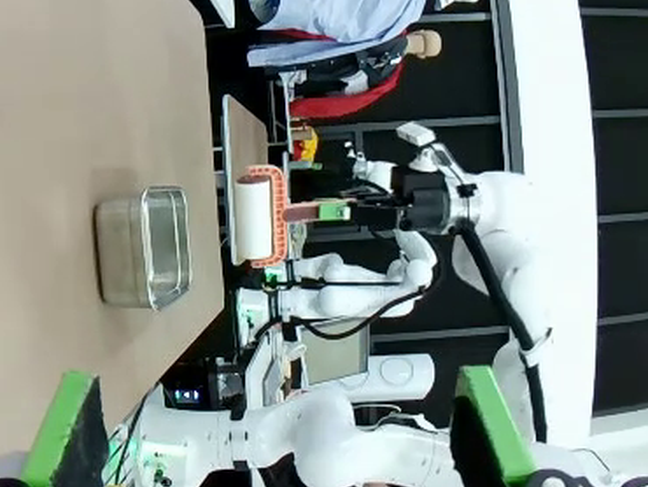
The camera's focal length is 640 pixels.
**Question:** Can you tell how far the surface at x=615, y=449 is from the camera in m?
**Answer:** about 4.43m

**Question:** Next, the distance between the surface at x=531, y=18 and the surface at x=542, y=39. In m, please.
**Answer:** about 0.17m

**Question:** Can you tell how far the surface at x=524, y=232 is from the camera in m?
**Answer:** about 0.89m

